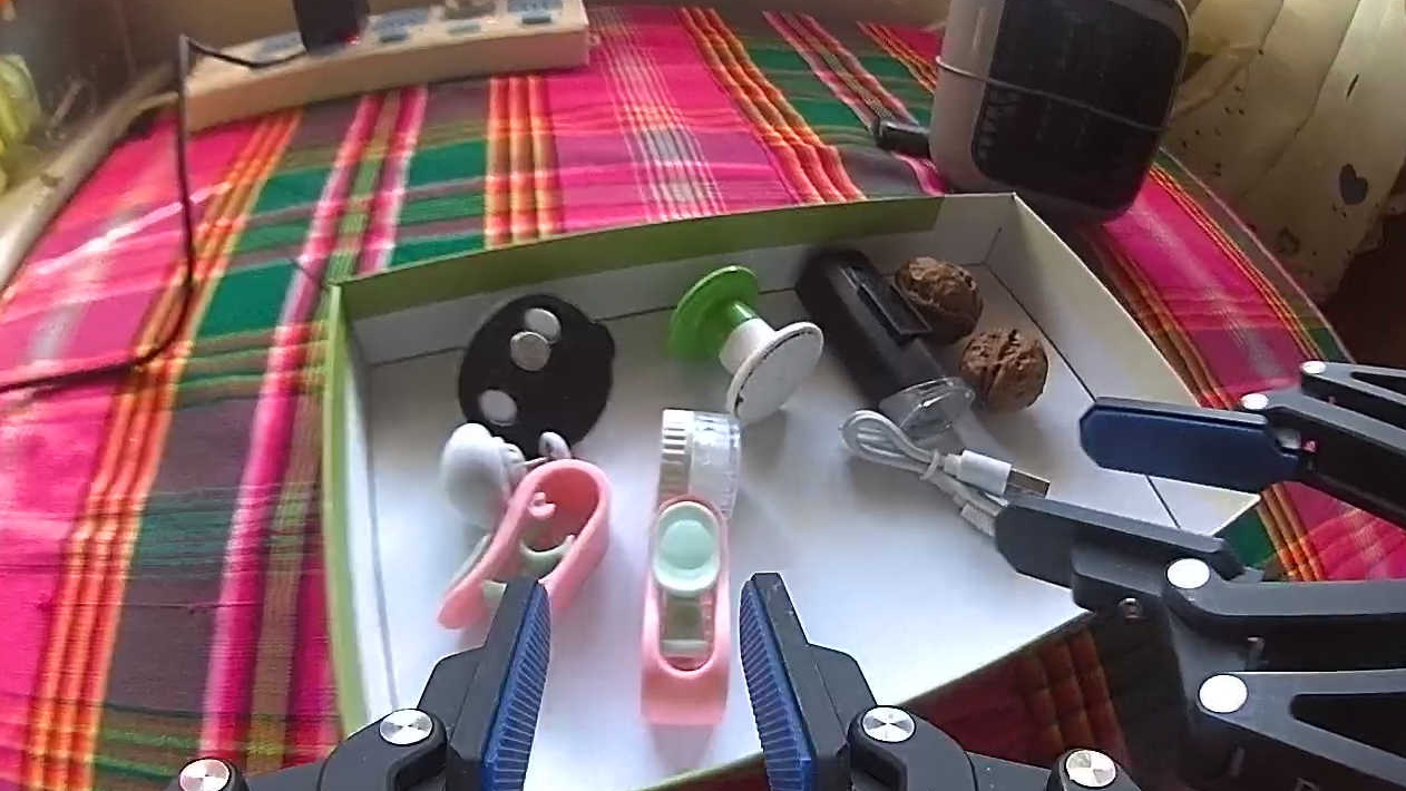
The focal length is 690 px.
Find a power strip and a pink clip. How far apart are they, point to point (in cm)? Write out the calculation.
Power strip: at (533, 31), depth ~ 33.2 cm
Pink clip: at (552, 535), depth ~ 15.6 cm
Offset across the image ~ 24.3 cm
Depth offset = 33.2 - 15.6 = 17.6 cm
Total distance = sqrt(offset across the image**2 + depth offset**2) = sqrt(24.3**2 + 17.6**2) = 30.0 cm
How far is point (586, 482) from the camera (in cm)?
15.9
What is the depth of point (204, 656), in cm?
14.4
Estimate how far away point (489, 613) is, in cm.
14.6
